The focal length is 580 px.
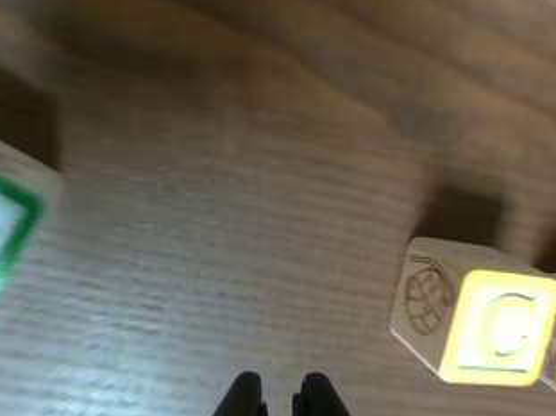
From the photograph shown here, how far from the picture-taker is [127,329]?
0.501ft

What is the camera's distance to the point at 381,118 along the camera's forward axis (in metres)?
0.159

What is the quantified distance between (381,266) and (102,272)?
7.8 centimetres

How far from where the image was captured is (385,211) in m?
0.166

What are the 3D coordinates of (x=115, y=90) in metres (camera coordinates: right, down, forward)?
(-0.039, -0.028, 0.139)

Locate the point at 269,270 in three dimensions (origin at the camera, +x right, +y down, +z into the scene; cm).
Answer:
(-0.2, 1.7, 16.0)

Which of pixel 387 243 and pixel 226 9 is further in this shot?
pixel 387 243

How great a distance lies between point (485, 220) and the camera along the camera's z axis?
17.6 cm

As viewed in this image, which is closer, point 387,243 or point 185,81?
point 185,81

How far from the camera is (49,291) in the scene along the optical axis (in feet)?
0.476

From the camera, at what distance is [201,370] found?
16.1cm

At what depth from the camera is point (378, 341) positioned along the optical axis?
17.5 cm

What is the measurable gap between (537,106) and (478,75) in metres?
0.023

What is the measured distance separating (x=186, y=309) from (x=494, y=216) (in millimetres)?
95

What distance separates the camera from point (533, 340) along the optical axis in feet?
0.498

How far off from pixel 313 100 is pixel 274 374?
7.8cm

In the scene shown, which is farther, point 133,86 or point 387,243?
point 387,243

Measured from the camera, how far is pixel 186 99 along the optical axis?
144mm

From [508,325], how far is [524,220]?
44 mm

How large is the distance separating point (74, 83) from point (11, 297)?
0.055 metres

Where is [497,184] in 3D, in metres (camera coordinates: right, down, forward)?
(0.066, -0.007, 0.174)
